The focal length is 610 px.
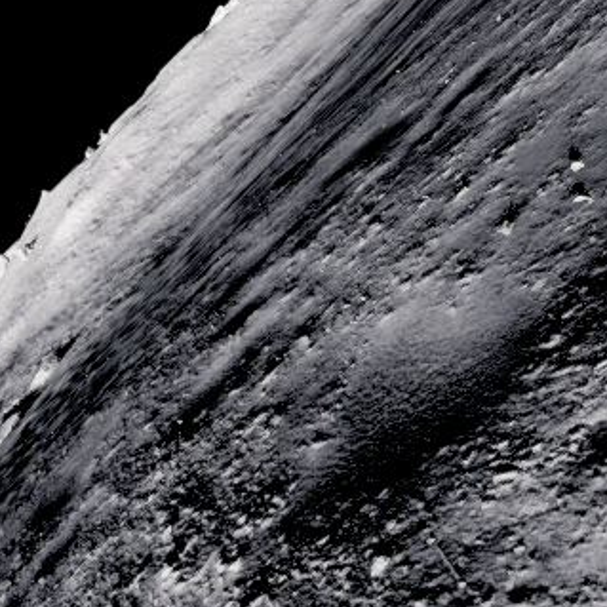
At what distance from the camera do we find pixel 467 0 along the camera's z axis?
706cm

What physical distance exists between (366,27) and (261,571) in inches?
1337

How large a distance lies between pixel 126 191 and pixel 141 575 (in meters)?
67.5

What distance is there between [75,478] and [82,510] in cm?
113

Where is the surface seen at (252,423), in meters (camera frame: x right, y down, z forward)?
(-0.24, 0.56, 2.90)

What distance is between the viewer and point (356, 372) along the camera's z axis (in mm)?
2397

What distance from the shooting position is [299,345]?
3.14m

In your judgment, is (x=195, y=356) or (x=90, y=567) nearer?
(x=90, y=567)

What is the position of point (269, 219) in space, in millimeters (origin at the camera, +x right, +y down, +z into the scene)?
(-411, -1010, 7173)

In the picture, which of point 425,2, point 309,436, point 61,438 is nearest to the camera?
point 309,436

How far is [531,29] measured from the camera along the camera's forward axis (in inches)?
154

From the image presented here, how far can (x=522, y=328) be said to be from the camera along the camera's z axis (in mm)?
1750

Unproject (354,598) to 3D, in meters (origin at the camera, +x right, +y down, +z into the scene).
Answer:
(0.12, 0.72, 1.53)

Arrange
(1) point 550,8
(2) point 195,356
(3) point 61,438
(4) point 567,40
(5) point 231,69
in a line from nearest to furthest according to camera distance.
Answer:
(4) point 567,40, (1) point 550,8, (2) point 195,356, (3) point 61,438, (5) point 231,69

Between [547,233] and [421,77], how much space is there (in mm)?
4361

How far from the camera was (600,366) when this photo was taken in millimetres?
1417

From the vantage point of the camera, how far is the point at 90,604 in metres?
2.91

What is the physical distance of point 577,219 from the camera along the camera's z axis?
1.91 m

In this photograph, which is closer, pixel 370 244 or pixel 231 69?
pixel 370 244

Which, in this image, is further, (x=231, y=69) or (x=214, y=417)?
(x=231, y=69)

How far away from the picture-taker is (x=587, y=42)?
2.94 meters

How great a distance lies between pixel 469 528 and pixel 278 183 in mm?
8305

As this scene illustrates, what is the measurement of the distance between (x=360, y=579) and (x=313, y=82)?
112ft
